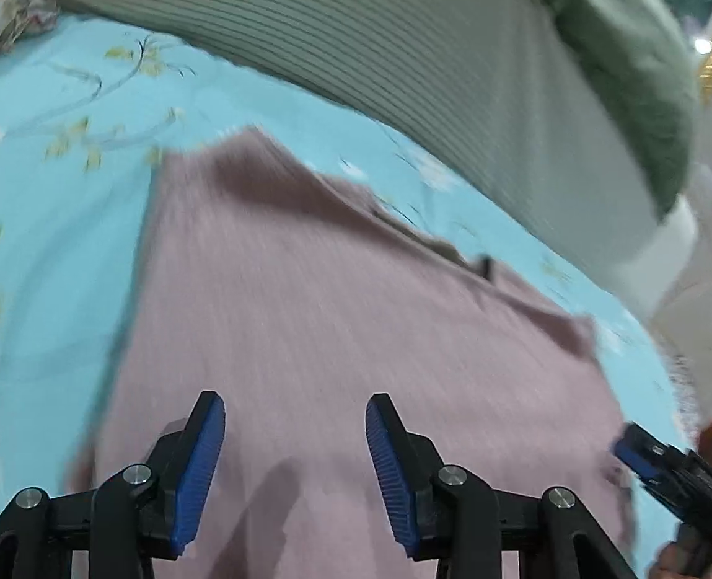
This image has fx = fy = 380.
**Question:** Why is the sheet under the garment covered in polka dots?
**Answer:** It isn't; it has a branch and flower pattern.

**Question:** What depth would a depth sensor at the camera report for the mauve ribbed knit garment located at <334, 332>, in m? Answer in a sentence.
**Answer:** The mauve ribbed knit garment located at <334, 332> sits 0.229m from the camera.

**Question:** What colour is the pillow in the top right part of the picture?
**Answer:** That pillow is a muted green.

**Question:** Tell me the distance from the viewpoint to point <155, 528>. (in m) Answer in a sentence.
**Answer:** As far as I can tell, point <155, 528> is 0.057m from the camera.

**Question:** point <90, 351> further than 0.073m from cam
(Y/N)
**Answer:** Y.

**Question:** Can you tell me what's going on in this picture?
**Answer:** A black gripper with blue pads is held over a piece of fabric laid out on a patterned bed sheet, with pillows behind it and part of another gripper at the right edge.

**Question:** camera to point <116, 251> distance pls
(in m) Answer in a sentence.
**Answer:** As far as I can tell, point <116, 251> is 0.182m from the camera.

